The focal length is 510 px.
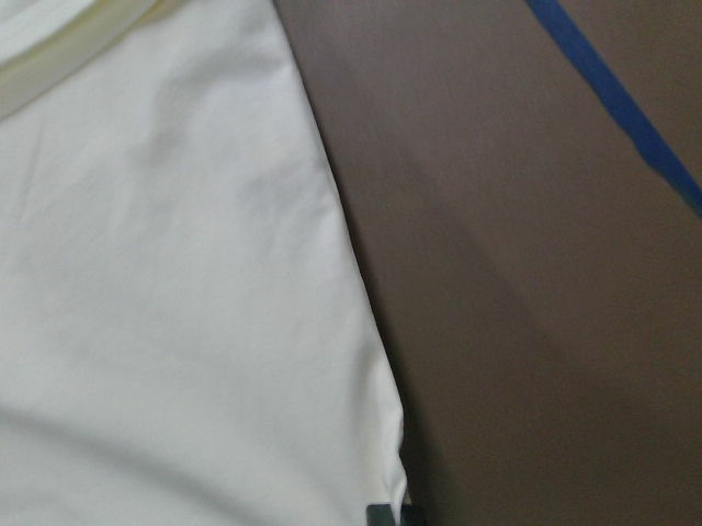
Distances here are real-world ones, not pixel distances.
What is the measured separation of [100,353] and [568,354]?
0.201m

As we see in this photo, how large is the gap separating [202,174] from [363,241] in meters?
0.076

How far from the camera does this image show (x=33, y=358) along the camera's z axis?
0.237 m

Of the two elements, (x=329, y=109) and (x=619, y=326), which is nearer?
(x=619, y=326)

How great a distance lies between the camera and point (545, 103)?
0.643 feet

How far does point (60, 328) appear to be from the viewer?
23.5 cm

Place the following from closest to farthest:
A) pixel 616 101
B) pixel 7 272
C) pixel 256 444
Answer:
pixel 616 101 → pixel 256 444 → pixel 7 272

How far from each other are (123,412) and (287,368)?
0.267 ft

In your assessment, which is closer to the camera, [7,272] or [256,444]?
[256,444]

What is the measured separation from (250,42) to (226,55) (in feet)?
0.039

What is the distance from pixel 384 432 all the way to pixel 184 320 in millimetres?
99

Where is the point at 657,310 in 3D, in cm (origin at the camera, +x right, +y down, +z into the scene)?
(11.4, 1.8, 18.9)

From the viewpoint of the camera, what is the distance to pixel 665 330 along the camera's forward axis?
18.8cm

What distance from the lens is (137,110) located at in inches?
8.87

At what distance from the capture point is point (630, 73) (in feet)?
0.625

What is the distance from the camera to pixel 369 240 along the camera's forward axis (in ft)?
0.685

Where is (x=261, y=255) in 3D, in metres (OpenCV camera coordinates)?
(-0.038, -0.002, 0.215)

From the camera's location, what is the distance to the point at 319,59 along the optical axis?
21.4 centimetres

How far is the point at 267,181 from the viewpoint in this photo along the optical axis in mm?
213

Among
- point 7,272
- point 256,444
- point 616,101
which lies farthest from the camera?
point 7,272

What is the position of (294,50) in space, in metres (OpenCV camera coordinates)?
(-0.025, -0.090, 0.216)

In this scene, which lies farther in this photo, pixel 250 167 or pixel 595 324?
pixel 250 167
